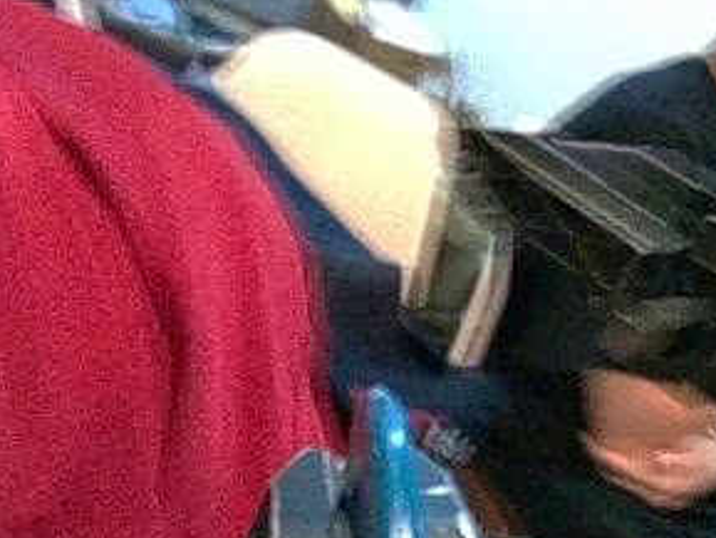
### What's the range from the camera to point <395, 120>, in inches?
Maybe 40.5 inches.

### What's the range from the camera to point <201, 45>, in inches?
Maybe 32.3 inches.

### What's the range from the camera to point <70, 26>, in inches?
Maybe 16.6 inches.

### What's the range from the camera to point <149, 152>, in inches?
Maybe 14.6 inches.

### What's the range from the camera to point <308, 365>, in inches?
Maybe 15.5 inches.

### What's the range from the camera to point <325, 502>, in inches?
Maybe 3.7 inches.

